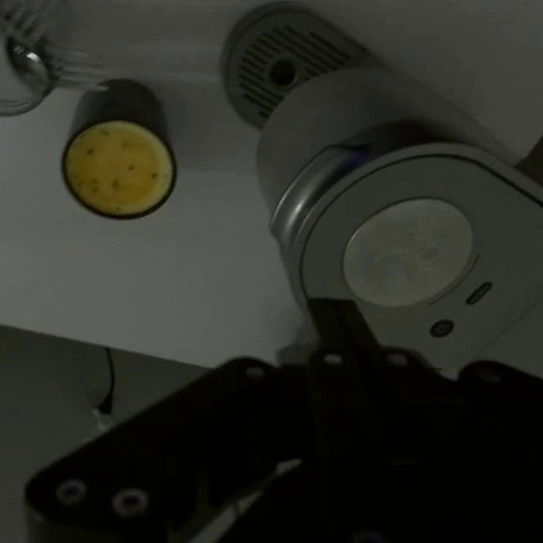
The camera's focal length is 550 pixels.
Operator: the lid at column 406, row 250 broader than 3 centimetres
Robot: yes
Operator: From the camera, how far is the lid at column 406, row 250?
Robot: 26.0 centimetres
